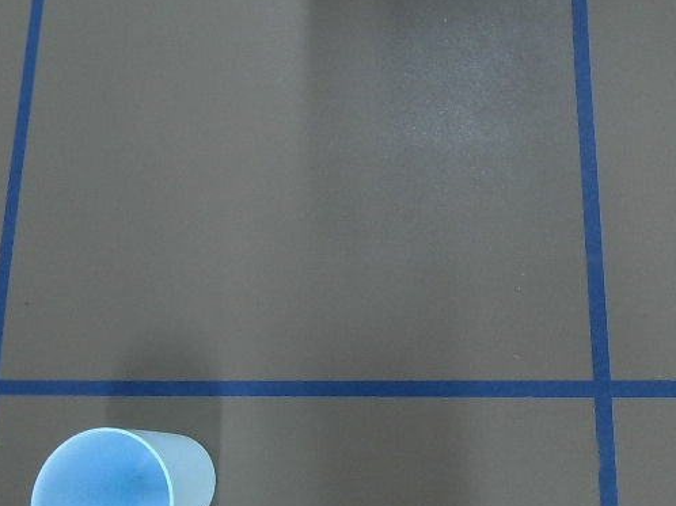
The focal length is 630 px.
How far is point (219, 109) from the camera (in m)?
0.44
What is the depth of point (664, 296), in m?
0.38
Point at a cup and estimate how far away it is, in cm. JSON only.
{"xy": [118, 494], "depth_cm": 38.6}
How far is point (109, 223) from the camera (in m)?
0.43
